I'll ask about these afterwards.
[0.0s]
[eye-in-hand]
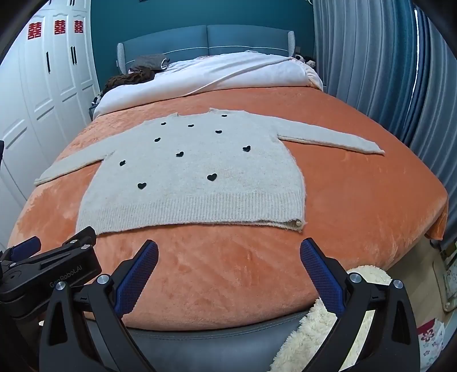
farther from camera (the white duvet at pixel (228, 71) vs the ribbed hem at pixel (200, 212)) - the white duvet
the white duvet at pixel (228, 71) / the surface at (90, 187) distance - 41.3 in
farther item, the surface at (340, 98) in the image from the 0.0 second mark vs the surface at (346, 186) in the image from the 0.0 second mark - the surface at (340, 98) in the image from the 0.0 second mark
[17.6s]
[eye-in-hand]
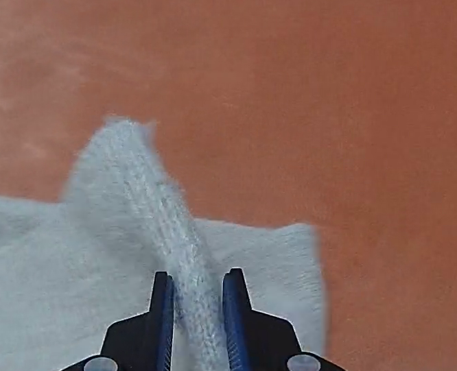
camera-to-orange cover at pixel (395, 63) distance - 12.1 in
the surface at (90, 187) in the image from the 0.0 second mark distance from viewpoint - 13.0 in
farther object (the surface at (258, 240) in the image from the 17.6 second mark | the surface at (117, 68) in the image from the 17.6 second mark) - the surface at (117, 68) in the image from the 17.6 second mark
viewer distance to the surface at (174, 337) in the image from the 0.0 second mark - 6.7 in
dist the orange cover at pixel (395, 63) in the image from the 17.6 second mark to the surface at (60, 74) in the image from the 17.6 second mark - 10.5 in
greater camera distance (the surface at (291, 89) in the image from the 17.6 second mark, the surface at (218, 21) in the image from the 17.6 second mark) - the surface at (218, 21) in the image from the 17.6 second mark
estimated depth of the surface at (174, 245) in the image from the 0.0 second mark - 9.6 in
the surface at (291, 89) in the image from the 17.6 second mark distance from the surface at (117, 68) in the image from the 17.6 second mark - 5.4 in
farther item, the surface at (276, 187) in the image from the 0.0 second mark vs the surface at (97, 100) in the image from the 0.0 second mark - the surface at (97, 100) in the image from the 0.0 second mark
